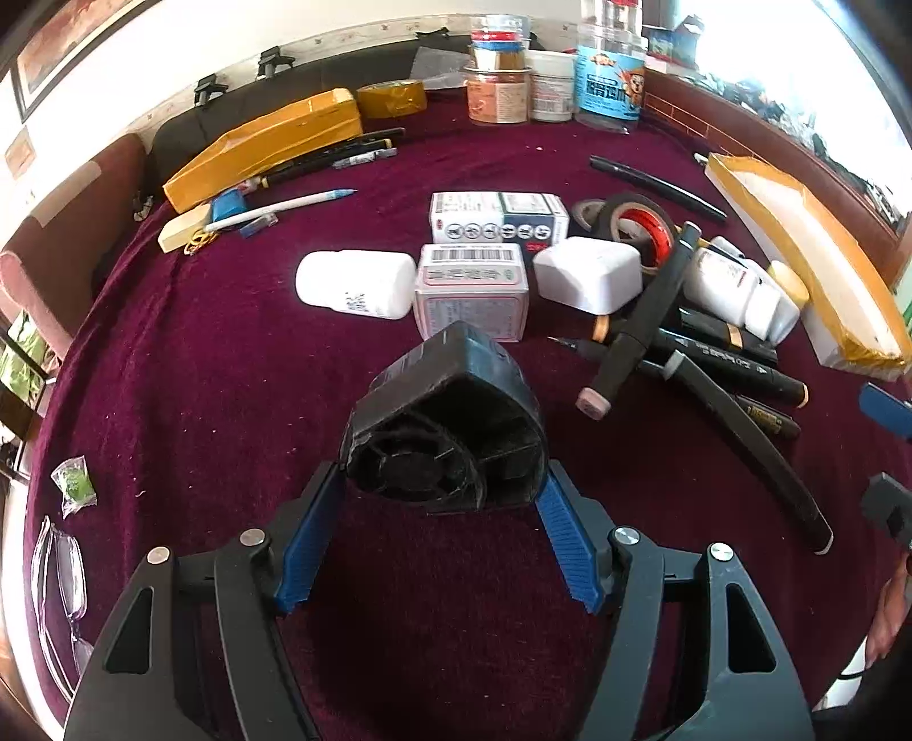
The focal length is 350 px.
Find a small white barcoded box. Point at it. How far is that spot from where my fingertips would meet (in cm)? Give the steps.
Where the fingertips would meet: pixel (437, 465), depth: about 13.1 cm
Small white barcoded box: pixel (476, 284), depth: about 14.2 cm
Forward = object depth - fingertip depth = 14.2 - 13.1 = 1.1 cm
Right of the fingertips: about 1.6 cm
Down from the fingertips: about -7.2 cm
Distance = sqrt(forward^2 + right^2 + down^2) = sqrt(1.1^2 + 1.6^2 + (-7.2)^2) = 7.5 cm
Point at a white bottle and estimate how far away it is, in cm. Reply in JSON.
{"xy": [349, 281], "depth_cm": 16.2}
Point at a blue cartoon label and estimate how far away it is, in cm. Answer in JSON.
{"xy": [606, 93], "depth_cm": 31.6}
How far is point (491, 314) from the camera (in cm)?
15.2
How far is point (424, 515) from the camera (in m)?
0.12
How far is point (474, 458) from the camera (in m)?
0.09
